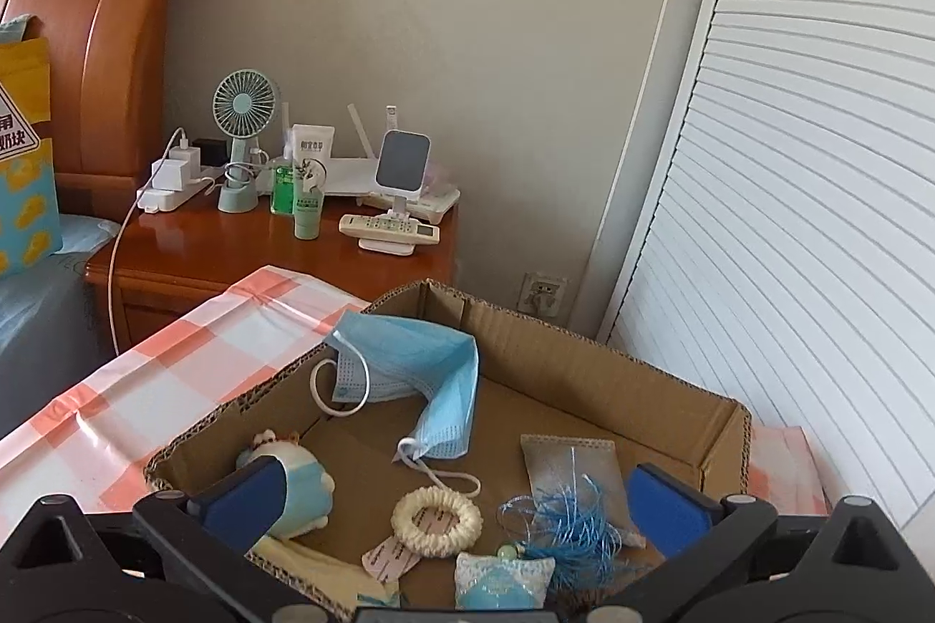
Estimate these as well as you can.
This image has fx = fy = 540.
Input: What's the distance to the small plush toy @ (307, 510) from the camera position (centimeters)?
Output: 24.1 centimeters
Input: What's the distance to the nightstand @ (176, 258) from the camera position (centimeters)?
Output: 61.4 centimeters
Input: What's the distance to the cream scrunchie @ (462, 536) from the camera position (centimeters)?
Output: 26.2 centimeters
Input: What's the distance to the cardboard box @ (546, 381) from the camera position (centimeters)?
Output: 38.6 centimeters
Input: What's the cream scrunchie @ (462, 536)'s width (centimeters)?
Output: 4.8 centimeters
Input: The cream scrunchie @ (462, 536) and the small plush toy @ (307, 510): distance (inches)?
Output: 3.1 inches
